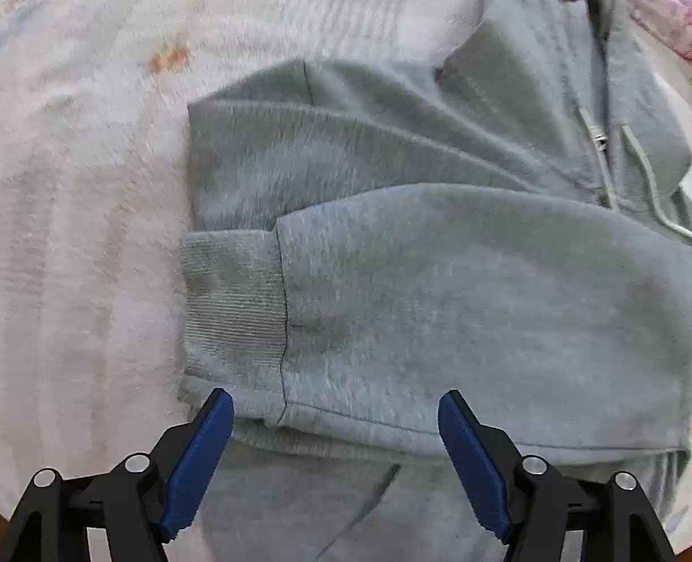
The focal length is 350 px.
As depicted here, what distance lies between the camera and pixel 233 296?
0.154m

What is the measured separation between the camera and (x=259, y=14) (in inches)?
7.37

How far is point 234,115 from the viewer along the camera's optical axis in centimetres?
16.8

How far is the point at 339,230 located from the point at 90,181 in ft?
0.544

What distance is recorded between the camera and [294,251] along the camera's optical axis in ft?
0.488

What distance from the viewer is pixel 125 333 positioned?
16.8 centimetres

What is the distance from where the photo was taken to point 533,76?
174 millimetres

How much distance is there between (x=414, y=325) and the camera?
0.529ft

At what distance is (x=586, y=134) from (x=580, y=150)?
19 millimetres

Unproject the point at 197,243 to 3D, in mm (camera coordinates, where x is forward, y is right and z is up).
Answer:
(157, -72, 19)

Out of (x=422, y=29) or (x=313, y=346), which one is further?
(x=422, y=29)

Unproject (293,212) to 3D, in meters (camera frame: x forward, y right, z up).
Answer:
(0.157, -0.024, 0.032)

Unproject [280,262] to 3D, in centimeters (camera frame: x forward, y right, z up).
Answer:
(14.9, -2.8, 0.8)

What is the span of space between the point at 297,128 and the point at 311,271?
0.079 m

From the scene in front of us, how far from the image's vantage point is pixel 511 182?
0.175 m

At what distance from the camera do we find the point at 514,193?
161 mm

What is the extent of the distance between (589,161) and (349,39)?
0.603 feet

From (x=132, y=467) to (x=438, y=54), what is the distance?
0.263 metres

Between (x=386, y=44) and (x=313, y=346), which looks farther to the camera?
(x=386, y=44)

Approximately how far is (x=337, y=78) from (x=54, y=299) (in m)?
0.220

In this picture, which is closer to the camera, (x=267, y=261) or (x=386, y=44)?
(x=267, y=261)
